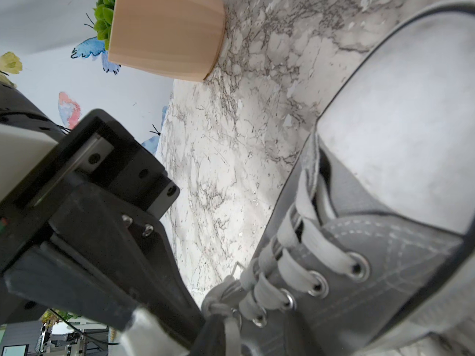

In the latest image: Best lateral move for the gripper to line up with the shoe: right.
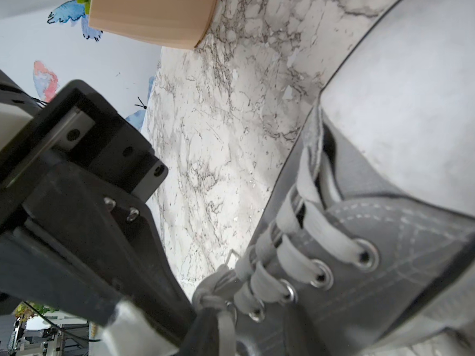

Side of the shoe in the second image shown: right.
